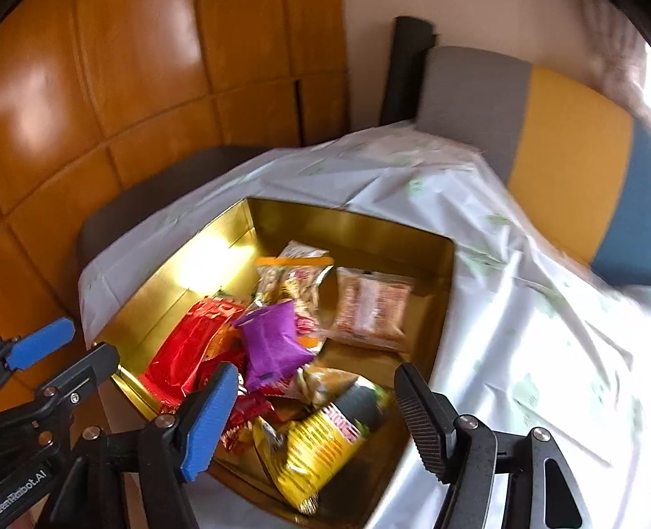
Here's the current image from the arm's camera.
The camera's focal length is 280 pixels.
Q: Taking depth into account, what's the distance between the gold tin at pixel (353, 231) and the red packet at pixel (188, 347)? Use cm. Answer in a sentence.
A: Between the gold tin at pixel (353, 231) and the red packet at pixel (188, 347), the distance is 21.8cm.
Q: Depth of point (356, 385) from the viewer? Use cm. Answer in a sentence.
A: From the viewpoint of this photo, point (356, 385) is 16.7cm away.
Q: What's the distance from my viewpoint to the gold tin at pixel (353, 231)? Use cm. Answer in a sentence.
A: Along the camera's viewing axis, the gold tin at pixel (353, 231) is 32.1cm out.
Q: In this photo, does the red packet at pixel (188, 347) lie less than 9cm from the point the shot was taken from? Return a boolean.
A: false
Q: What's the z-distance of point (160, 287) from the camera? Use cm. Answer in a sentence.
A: The range from the camera to point (160, 287) is 26.4cm.
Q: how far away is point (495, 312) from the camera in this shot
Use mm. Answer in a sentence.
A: Seen from the camera, point (495, 312) lies at a depth of 248mm.
